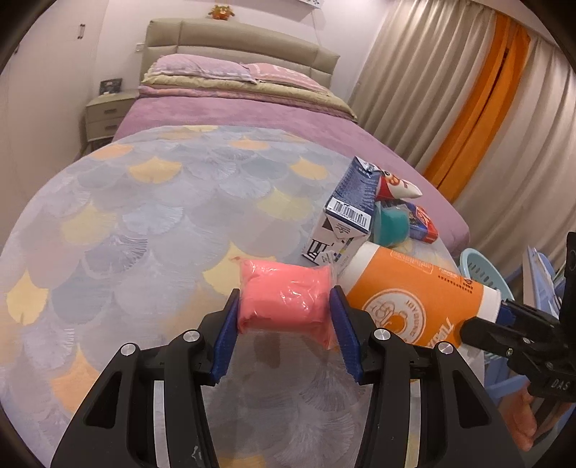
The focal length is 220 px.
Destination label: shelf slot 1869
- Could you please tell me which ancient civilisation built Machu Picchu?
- Machu Picchu was built by the Inca civilisation, in the fifteenth century.
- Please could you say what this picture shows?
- It shows a black gripper holding a pinkish-red wrapped item over a bed, next to a pile of colourful packages.
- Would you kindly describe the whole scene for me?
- A black gripper reaches in from the bottom and holds a pinkish-red wrapped item above a bed with a pale patterned cover. A small pile of colourful packages sits to the right, including an orange one, and another black gripper is at the right edge. Pillows and a headboard are at the back, with beige and orange curtains to the right.
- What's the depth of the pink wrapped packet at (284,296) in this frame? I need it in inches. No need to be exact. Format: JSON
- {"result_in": 4}
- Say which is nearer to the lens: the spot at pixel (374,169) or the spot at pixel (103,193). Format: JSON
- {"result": "spot at pixel (103,193)"}
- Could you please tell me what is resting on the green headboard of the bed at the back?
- The headboard is beige, not green.
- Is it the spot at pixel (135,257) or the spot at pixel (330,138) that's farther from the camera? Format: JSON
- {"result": "spot at pixel (330,138)"}
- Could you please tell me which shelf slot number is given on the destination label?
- The label gives shelf slot 1869.
